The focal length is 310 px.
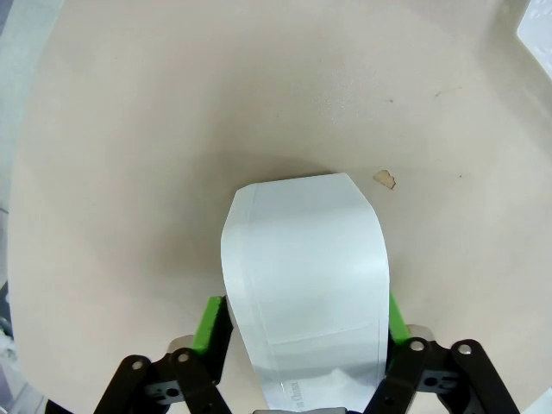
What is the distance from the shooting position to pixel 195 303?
17.3 cm

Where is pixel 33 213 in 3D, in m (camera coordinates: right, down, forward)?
(-0.151, -0.006, 0.147)

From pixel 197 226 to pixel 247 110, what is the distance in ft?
0.204

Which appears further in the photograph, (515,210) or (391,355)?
(515,210)

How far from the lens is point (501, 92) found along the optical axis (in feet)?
0.406

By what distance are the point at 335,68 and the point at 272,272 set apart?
9.2cm

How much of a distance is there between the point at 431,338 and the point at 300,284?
61mm

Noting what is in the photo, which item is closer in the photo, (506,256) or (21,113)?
(21,113)

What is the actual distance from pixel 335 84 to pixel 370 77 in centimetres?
1.7

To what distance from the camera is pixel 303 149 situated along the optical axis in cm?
13.7

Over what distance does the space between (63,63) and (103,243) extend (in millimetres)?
101

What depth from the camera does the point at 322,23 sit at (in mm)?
114

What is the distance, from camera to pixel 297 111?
13.0cm

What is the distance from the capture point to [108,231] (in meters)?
0.153

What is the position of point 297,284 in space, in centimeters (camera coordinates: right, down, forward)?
(0.4, 1.8, 8.9)

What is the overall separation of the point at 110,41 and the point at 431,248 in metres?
0.197

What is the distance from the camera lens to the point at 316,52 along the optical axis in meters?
0.119

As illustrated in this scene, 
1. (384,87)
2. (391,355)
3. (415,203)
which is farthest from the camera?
(415,203)

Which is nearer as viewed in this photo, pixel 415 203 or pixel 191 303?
pixel 415 203

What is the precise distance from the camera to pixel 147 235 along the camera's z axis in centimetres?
15.4

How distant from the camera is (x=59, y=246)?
156 mm

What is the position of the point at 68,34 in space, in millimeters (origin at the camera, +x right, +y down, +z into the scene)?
(-106, -93, 108)

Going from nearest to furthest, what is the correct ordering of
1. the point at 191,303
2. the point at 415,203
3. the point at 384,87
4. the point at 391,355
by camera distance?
the point at 391,355 → the point at 384,87 → the point at 415,203 → the point at 191,303
